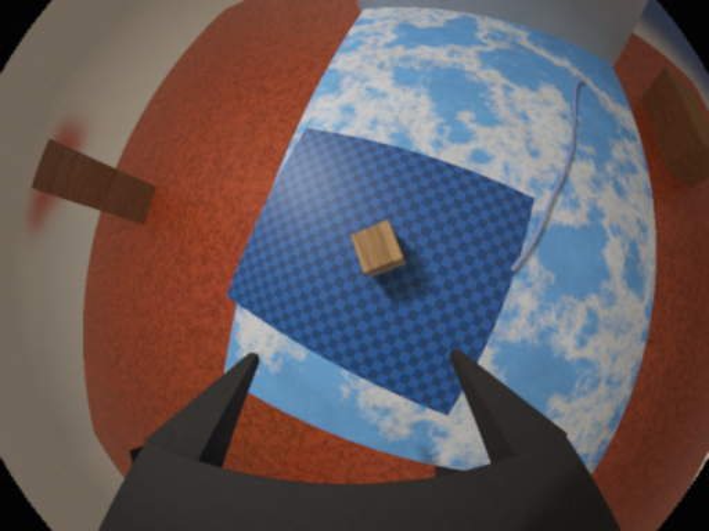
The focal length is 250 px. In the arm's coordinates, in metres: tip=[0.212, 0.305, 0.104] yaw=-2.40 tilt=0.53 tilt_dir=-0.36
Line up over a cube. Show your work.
Cube: pixel (377, 249)
Going straight down, the gripper lands at: (385, 331)
Gap right in the image: about -0.001 m
Gap up in the image: about 0.078 m
Image right, in the arm's axes = (cos(yaw), sin(yaw)) = (cos(-2.40), sin(-2.40)) = (-0.737, -0.675)
Image up, in the arm's axes = (-sin(yaw), cos(yaw)) = (0.675, -0.737)
Move = gap right * image right + gap up * image up = -0.001 * (-0.737, -0.675) + 0.078 * (0.675, -0.737) = (0.053, -0.057) m
New position = tip + move = (0.212, 0.305) + (0.053, -0.057) = (0.265, 0.248) m
Distance to move = sqrt(0.053^2 + (-0.057)^2) = 0.078 m
Lined up to begin with (within 0.02 m)? 0.078 >= 0.02, so no
